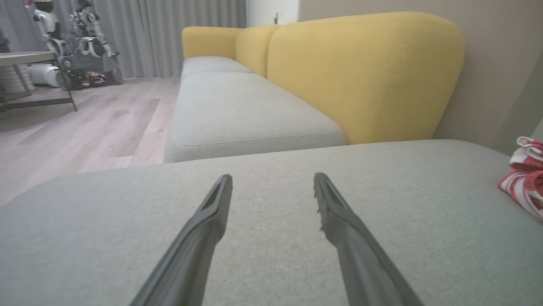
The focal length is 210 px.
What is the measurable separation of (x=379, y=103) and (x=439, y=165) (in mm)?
283

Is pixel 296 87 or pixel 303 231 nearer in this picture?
pixel 303 231

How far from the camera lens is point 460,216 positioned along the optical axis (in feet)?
0.90

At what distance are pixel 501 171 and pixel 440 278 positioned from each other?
1.218 ft

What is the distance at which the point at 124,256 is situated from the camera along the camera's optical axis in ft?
0.69

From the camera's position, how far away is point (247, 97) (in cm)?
80.3

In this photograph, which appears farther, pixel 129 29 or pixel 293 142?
pixel 129 29

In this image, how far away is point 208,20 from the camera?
10.043 ft

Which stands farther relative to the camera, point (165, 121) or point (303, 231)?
point (165, 121)

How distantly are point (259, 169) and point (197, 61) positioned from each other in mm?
2087

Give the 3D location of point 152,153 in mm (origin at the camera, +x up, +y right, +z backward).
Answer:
(47, -664, -1144)

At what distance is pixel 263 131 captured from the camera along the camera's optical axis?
0.60 metres

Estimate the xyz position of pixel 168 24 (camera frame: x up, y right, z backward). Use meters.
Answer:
(1.986, -1.499, -2.924)

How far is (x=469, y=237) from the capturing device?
9.63 inches

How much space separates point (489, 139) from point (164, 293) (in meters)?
0.89

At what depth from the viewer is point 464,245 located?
0.23 meters

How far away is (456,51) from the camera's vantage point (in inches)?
22.56
